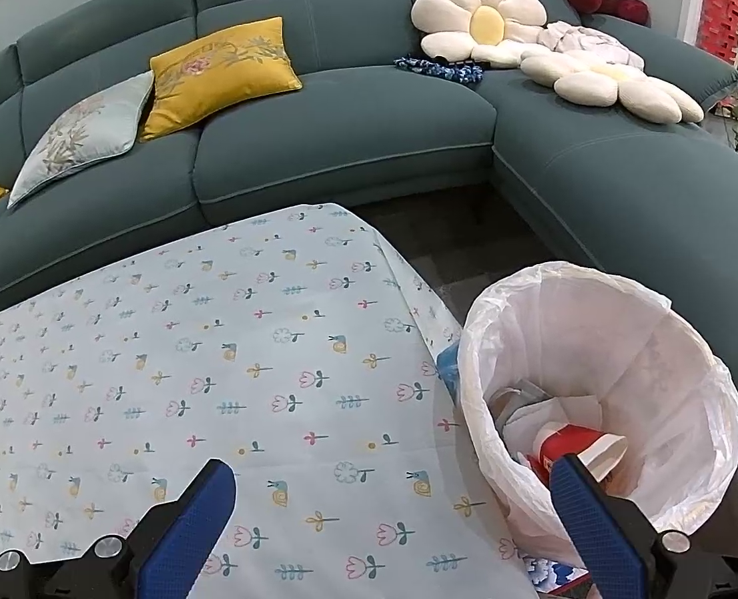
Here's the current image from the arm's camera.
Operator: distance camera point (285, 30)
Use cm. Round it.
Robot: 108 cm
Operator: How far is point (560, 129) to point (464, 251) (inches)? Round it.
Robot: 18 in
